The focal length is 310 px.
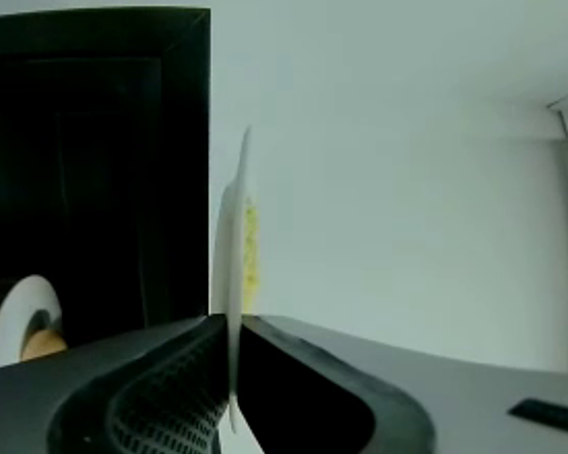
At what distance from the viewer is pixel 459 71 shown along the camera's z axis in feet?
2.891

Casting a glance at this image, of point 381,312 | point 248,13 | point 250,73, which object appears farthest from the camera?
point 381,312

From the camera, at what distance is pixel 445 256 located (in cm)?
107.4

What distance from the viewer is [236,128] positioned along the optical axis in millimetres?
867

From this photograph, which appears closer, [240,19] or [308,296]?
[240,19]

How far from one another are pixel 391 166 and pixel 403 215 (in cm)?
16.8

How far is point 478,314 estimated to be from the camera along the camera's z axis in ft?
3.625

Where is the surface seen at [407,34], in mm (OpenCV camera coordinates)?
(333, -472, 683)

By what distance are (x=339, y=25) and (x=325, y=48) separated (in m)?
0.091

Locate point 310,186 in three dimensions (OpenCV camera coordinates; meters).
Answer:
(0.083, -0.120, 0.941)

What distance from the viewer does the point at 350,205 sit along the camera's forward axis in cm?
97.6

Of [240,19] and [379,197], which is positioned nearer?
[240,19]

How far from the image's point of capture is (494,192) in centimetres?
115.6

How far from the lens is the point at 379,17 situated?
2.026 ft

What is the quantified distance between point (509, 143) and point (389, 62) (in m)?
0.777

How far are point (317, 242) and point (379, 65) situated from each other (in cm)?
55.8

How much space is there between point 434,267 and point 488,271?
271mm

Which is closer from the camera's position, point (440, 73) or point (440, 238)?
point (440, 73)

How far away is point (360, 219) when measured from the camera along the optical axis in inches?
38.82

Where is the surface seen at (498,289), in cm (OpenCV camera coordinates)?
(83.0, 26.7, 114.0)

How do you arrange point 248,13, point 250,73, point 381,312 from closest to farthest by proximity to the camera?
point 248,13 → point 250,73 → point 381,312

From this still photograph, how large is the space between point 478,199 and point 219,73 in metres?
1.037

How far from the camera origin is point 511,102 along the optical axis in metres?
1.148
